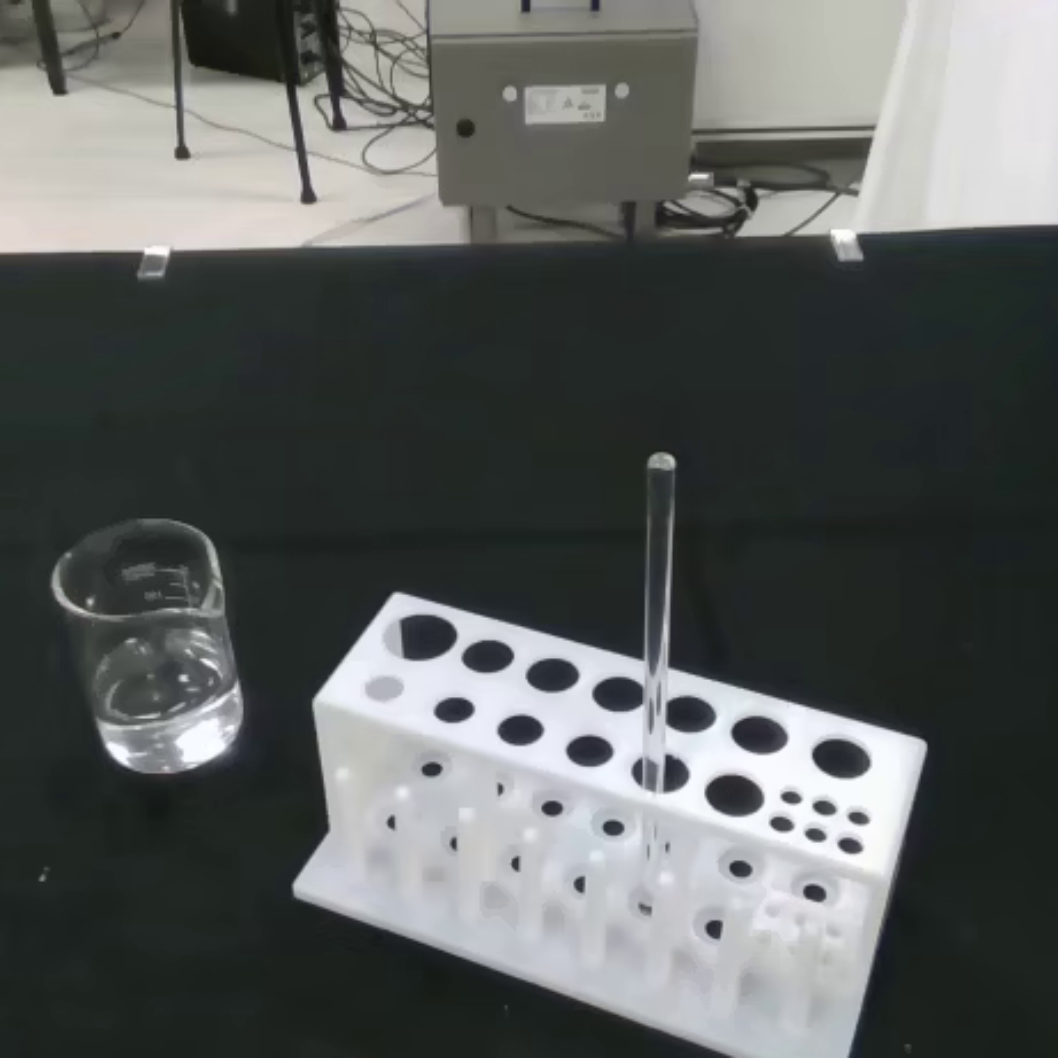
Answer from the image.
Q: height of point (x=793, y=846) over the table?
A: 8.8 cm
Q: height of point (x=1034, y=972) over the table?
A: 0.0 cm
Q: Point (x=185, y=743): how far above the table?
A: 1.8 cm
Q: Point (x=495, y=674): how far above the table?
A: 8.9 cm
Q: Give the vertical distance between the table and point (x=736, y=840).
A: 8.3 cm
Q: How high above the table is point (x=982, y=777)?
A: 0.0 cm
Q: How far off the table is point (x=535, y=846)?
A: 6.4 cm
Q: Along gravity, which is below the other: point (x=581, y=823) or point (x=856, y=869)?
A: Point (x=581, y=823)
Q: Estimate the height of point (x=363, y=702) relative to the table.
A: 8.9 cm
